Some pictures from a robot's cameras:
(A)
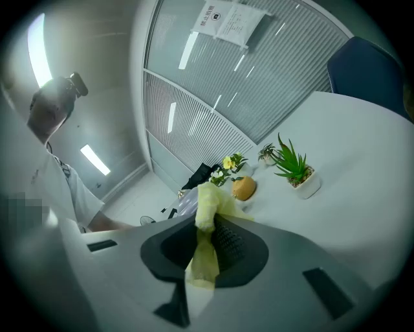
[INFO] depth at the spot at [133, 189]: 292 centimetres.
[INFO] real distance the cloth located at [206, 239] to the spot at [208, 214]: 3 centimetres.
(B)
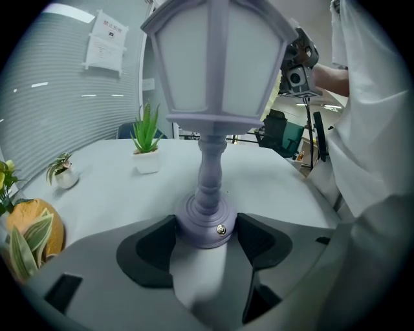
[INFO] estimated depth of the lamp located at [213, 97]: 3 centimetres.
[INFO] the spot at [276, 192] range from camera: 16 centimetres.
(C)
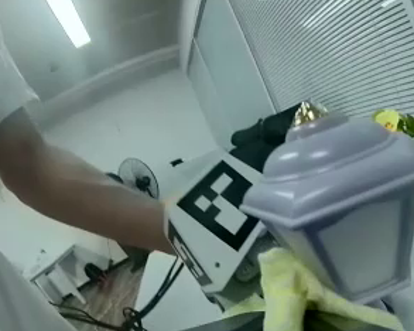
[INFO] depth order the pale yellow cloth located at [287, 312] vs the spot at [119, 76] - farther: The spot at [119, 76].
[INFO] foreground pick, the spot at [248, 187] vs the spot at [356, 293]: The spot at [356, 293].
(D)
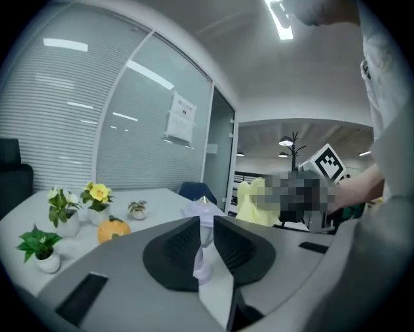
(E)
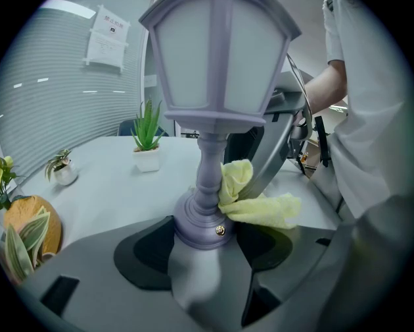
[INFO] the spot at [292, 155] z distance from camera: 13 centimetres.
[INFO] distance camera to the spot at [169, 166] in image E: 21 centimetres.
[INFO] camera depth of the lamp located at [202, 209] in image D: 15 centimetres.
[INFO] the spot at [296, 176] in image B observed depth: 21 centimetres.
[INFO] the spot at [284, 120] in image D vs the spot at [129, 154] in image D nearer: The spot at [129, 154] in image D.
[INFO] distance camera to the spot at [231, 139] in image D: 206 centimetres.
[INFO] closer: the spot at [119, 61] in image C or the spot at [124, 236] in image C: The spot at [124, 236] in image C.
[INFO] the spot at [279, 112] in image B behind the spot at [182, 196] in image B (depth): 138 centimetres.
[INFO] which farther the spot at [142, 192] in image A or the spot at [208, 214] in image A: The spot at [142, 192] in image A.
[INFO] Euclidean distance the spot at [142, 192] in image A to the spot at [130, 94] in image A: 294 centimetres.
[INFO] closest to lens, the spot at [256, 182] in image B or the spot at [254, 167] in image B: The spot at [256, 182] in image B.
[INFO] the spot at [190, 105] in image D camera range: 105 centimetres.
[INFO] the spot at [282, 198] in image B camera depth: 14 centimetres.
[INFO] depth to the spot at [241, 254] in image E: 8 centimetres.
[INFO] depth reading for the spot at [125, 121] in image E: 58 centimetres.
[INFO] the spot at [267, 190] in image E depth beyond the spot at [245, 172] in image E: 9 centimetres.
